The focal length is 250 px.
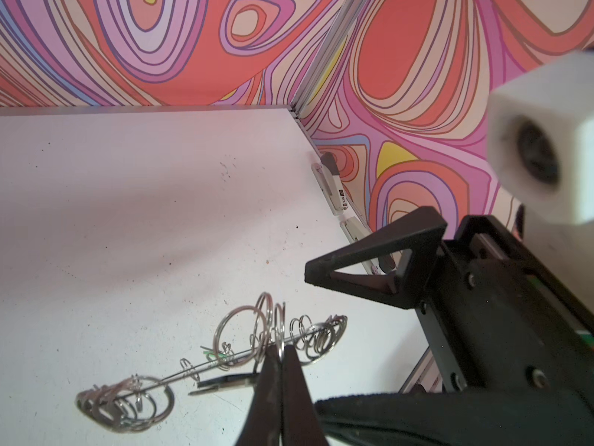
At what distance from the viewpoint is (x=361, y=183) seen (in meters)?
0.75

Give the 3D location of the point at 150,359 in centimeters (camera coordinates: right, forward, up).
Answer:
(-20.0, 32.8, -17.4)

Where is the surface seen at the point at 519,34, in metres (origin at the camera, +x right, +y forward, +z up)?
(0.377, 0.450, 0.302)

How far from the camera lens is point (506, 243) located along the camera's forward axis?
126 mm

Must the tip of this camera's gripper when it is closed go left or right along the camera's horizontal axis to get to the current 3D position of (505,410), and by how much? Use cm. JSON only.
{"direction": "right", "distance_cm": 6.8}

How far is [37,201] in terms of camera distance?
34.0cm

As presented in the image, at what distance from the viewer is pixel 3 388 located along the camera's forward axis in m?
0.25

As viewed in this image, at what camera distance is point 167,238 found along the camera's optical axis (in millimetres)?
411

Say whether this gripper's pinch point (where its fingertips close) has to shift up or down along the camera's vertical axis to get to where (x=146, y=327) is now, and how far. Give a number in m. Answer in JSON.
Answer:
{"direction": "down", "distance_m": 0.088}

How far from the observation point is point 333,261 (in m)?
0.14

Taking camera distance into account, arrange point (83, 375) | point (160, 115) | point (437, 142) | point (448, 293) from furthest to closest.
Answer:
1. point (437, 142)
2. point (160, 115)
3. point (83, 375)
4. point (448, 293)

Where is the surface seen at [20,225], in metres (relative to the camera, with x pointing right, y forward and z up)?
(-0.385, 0.318, -0.003)

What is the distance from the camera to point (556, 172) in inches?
2.99

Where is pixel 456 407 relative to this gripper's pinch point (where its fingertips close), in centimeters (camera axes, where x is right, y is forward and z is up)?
(5.6, -1.3, -0.4)

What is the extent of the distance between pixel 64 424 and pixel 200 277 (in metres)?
0.22

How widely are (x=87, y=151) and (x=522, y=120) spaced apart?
554 mm

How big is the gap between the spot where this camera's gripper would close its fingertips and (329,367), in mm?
409

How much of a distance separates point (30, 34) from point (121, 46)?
0.401 feet

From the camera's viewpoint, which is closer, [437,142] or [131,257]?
[131,257]

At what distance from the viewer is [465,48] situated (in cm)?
50.5

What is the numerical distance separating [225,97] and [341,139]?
0.35 meters

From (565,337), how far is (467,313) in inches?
1.61

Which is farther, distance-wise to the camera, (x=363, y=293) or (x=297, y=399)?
(x=363, y=293)

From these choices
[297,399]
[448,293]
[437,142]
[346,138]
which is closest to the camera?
[297,399]

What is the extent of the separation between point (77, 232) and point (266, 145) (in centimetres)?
43.5

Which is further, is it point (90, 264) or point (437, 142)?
point (437, 142)

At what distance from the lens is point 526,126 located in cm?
7.9
